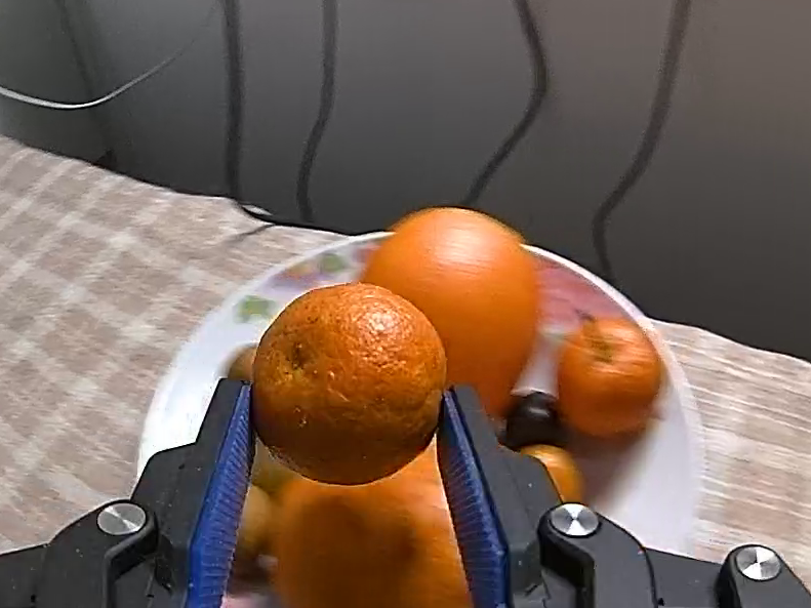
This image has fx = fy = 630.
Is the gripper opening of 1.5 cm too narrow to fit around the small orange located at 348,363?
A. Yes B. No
A. Yes
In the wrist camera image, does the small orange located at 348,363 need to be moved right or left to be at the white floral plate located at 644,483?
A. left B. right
B. right
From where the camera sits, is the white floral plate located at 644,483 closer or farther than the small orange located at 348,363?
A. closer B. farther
B. farther
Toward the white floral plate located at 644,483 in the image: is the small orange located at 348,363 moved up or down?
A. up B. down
B. down
